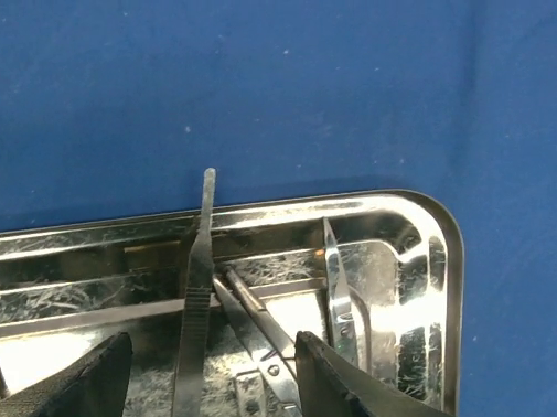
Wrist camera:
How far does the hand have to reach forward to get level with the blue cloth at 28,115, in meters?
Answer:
0.051m
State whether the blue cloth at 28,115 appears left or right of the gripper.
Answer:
left
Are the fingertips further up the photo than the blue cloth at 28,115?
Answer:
no
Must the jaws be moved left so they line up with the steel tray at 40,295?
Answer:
yes
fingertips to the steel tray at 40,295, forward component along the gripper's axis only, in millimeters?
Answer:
16mm
